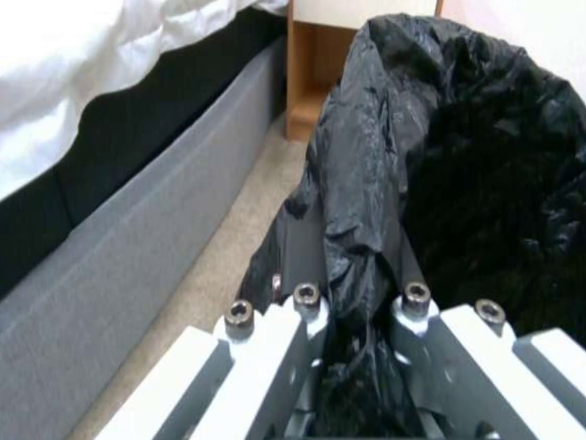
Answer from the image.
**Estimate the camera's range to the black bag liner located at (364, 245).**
Approximately 98 mm.

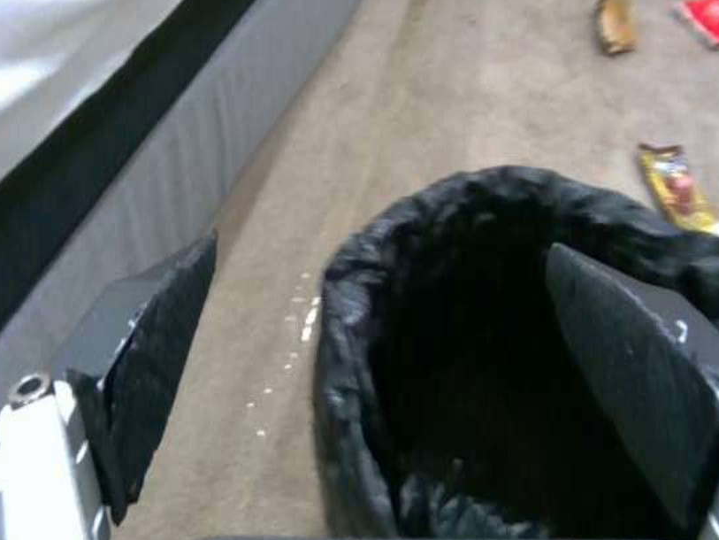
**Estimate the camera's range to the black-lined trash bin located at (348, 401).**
Approximately 201 mm.

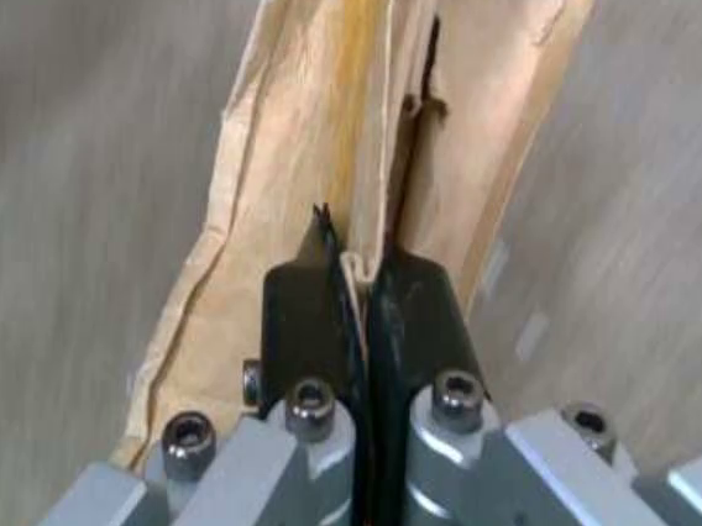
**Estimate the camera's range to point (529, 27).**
Approximately 144 mm.

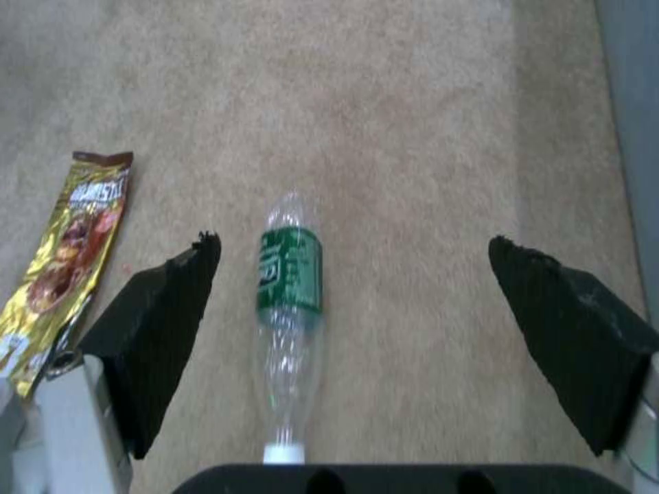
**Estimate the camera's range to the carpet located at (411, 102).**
Approximately 433 mm.

